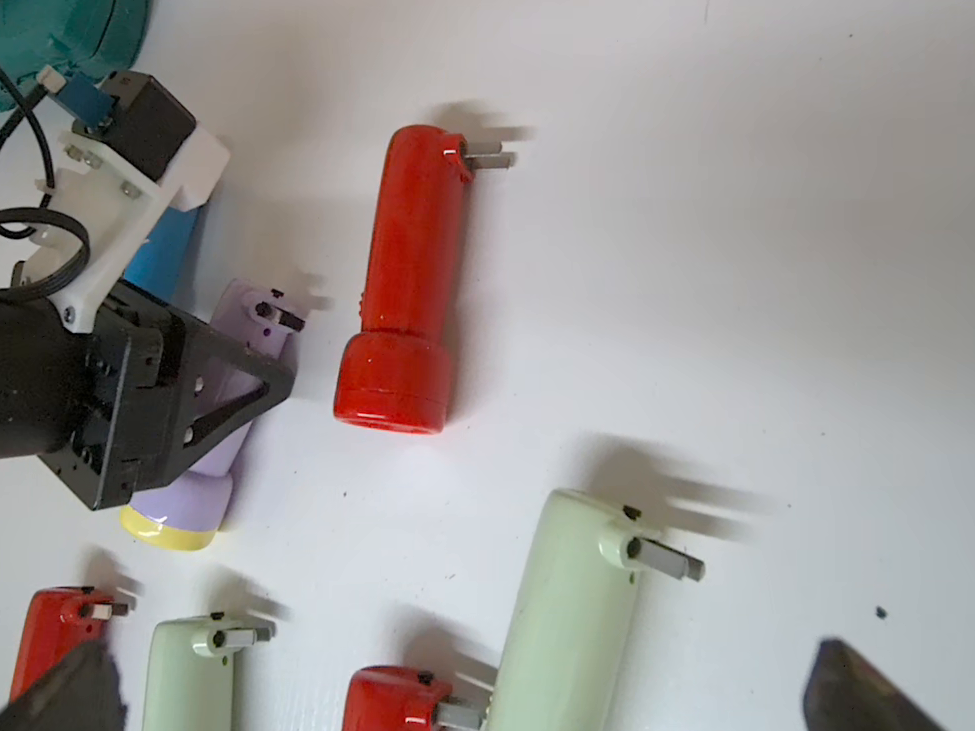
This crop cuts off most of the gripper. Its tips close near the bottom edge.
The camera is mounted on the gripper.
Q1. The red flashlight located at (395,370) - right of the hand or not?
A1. No

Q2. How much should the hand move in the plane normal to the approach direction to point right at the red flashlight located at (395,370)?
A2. Left by 27 millimeters, down by 50 millimeters

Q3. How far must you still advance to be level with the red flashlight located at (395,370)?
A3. 161 millimeters

